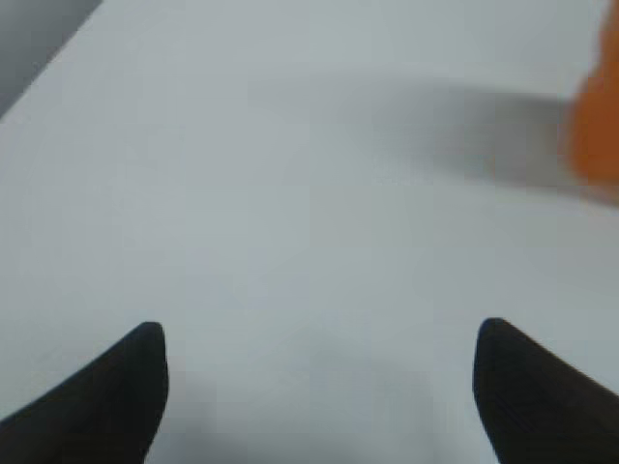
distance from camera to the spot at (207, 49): 26.6 centimetres.
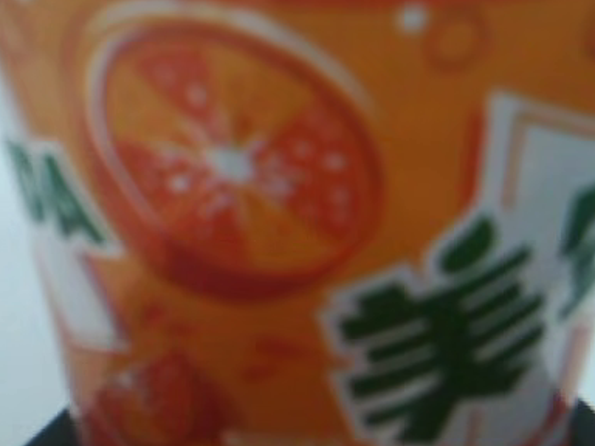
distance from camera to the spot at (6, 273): 25.5 centimetres.
